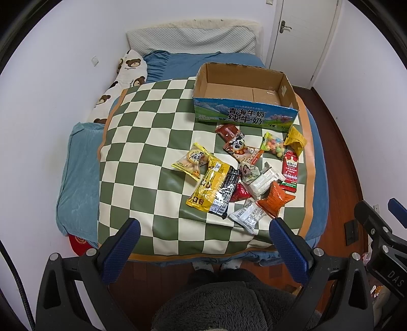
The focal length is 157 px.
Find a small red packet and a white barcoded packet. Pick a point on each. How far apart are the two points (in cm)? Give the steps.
Small red packet: at (239, 195), depth: about 52.2 cm
White barcoded packet: at (248, 215), depth: about 50.2 cm
Gap across the image: about 7.3 cm
Depth gap = 52.2 - 50.2 = 2.0 cm
Straight-line distance = sqrt(gap across the image^2 + depth gap^2) = sqrt(7.3^2 + 2.0^2) = 7.6 cm
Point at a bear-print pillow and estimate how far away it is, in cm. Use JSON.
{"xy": [127, 74], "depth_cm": 113.1}
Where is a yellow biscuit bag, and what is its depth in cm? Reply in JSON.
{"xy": [192, 162], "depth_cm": 52.4}
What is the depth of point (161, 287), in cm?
108.0
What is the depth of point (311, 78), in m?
1.798
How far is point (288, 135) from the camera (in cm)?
55.3
